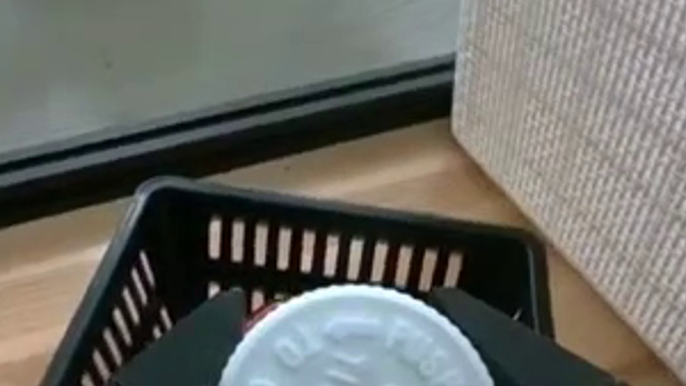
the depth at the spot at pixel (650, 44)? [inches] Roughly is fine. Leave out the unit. 8
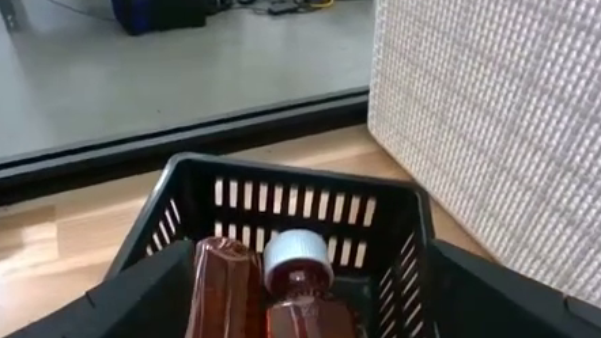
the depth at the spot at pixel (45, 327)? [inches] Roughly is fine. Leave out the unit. 2
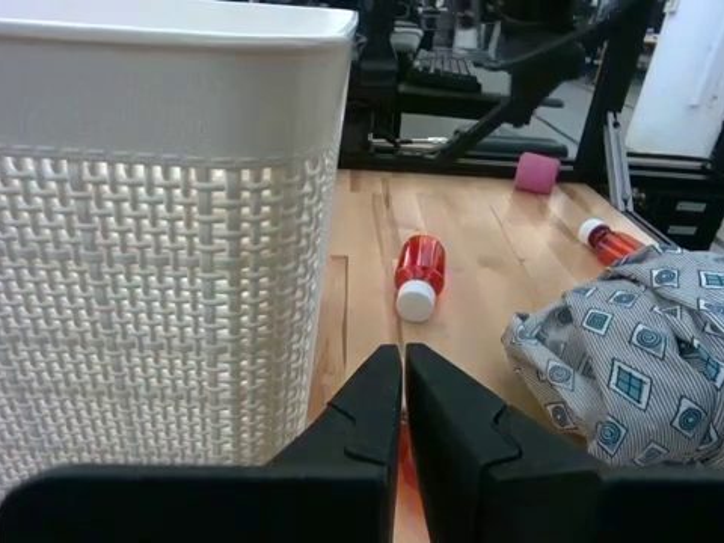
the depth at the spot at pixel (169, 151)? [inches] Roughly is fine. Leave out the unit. 4
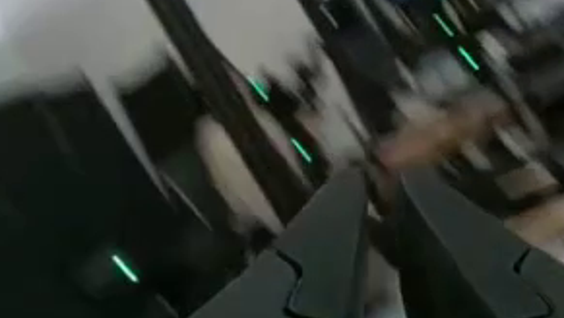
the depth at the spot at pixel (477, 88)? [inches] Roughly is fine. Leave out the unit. 70
